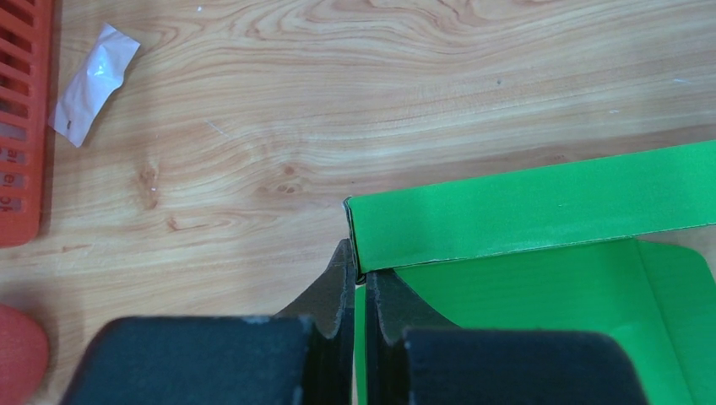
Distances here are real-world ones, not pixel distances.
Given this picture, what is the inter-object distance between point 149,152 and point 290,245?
4.34 inches

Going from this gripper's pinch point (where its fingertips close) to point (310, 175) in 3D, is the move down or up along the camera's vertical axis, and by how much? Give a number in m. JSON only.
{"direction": "up", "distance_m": 0.035}

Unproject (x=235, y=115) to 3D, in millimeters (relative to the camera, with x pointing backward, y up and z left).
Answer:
(-217, 54, 77)

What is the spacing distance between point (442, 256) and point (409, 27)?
153 millimetres

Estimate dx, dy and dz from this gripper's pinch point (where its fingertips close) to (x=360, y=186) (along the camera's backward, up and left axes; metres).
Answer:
(-0.048, 0.028, 0.001)

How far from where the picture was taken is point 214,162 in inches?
8.47

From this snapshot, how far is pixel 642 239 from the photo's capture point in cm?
16.9

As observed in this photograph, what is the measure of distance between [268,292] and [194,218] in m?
0.063

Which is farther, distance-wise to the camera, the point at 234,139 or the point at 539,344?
the point at 234,139

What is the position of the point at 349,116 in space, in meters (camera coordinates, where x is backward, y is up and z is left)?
(-0.204, 0.050, 0.009)

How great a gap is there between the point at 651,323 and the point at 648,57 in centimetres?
12.8

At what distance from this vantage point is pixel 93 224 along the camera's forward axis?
0.736 ft

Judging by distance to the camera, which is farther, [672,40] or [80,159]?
[80,159]

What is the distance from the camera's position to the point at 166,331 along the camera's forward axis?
0.108ft

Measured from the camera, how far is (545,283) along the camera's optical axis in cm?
17.1

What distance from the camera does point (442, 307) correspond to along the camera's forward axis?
0.576 ft

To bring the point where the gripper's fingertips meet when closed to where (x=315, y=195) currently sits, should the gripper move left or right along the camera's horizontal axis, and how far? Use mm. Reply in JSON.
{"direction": "left", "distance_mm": 26}

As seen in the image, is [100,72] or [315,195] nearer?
[315,195]

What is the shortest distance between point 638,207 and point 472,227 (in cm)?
4.5

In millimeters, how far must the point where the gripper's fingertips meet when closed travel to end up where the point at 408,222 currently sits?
46

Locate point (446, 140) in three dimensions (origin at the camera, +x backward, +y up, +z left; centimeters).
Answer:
(-19.2, 3.4, -4.3)

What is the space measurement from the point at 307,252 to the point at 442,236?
4.23 inches

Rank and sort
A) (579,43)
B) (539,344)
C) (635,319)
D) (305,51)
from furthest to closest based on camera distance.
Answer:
(305,51) > (579,43) > (635,319) > (539,344)

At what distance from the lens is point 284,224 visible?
202mm

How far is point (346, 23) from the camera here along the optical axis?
212mm

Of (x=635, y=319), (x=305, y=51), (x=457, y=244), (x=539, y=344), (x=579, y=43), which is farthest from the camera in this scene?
(x=305, y=51)

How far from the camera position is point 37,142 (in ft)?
0.735
